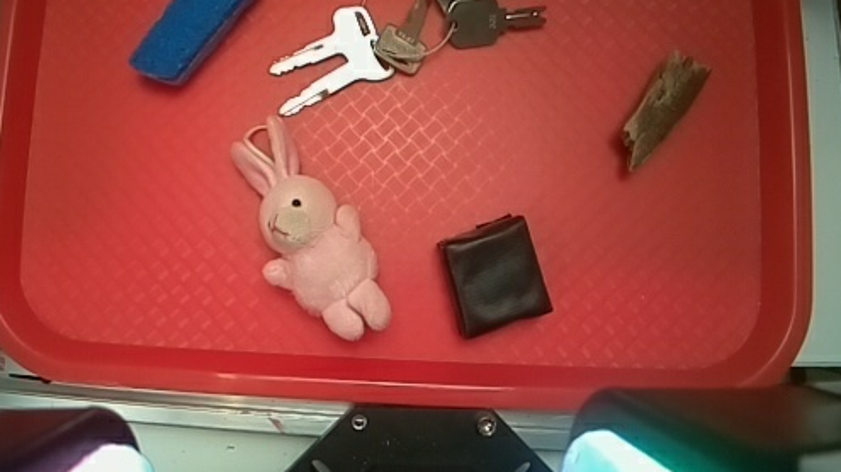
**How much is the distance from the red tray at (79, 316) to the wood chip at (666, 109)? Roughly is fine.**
They're about 0.32 m apart.

